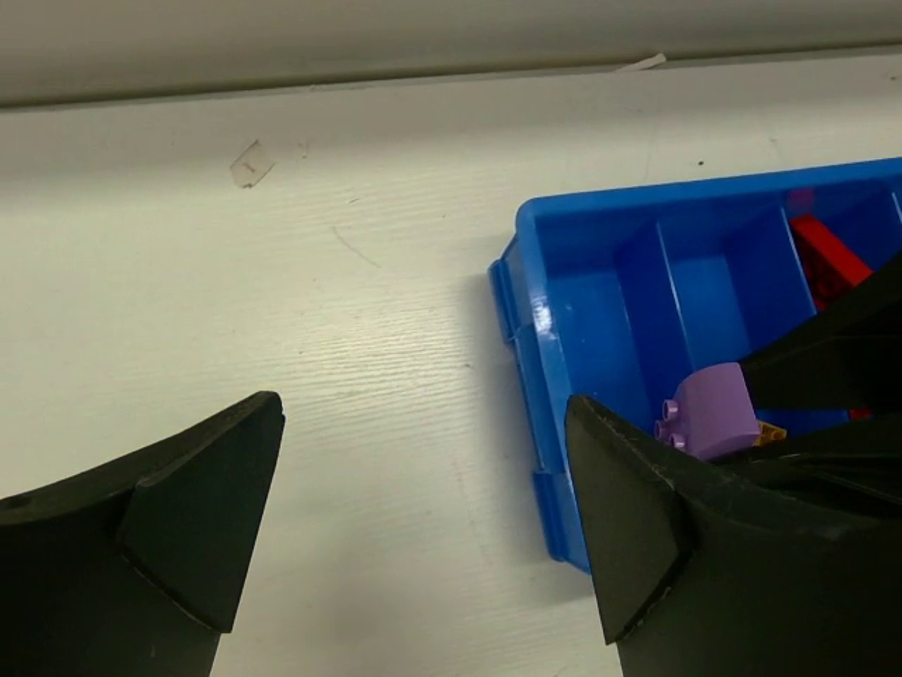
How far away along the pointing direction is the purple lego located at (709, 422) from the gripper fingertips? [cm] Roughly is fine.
3 cm
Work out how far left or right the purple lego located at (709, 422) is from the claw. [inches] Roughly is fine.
4 in to the right
